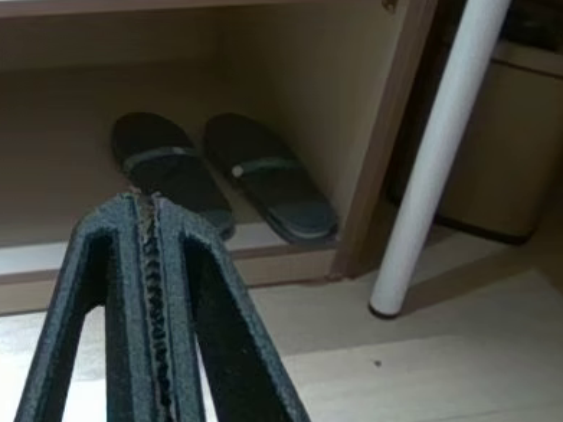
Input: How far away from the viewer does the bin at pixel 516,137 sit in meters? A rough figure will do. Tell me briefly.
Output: 1.4 m or so.
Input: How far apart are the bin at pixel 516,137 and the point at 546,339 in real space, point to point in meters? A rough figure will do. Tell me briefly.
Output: Roughly 0.3 m.
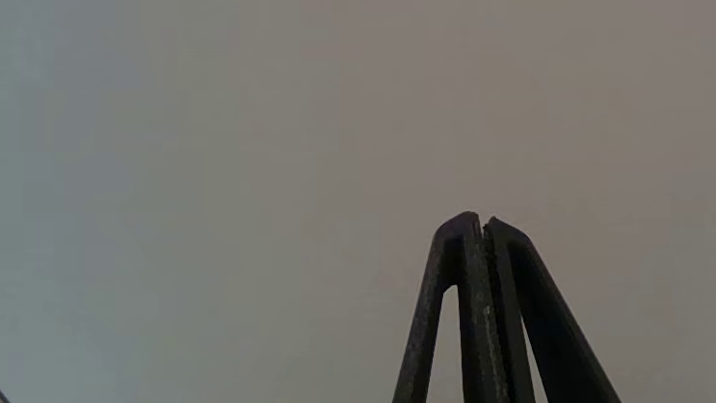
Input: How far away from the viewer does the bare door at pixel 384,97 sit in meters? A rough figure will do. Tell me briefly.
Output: 0.5 m or so.
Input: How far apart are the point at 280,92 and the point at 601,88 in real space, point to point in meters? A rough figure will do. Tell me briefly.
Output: Roughly 0.2 m.
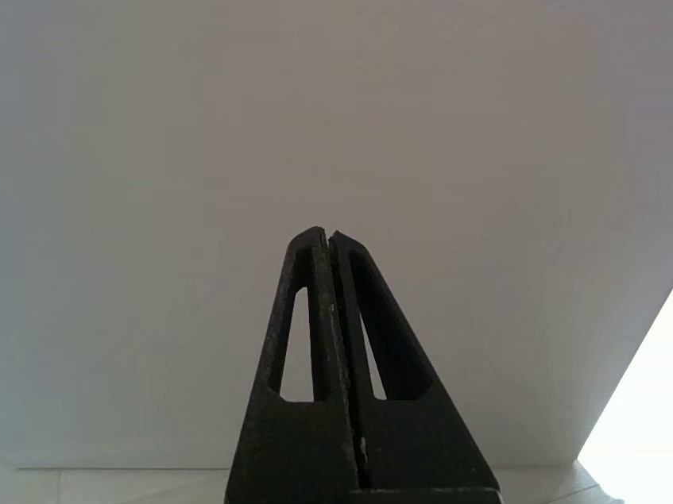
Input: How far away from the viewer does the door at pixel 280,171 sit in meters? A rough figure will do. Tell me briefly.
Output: 0.5 m or so.
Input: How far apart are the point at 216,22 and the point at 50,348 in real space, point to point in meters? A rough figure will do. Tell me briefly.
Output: Roughly 0.5 m.
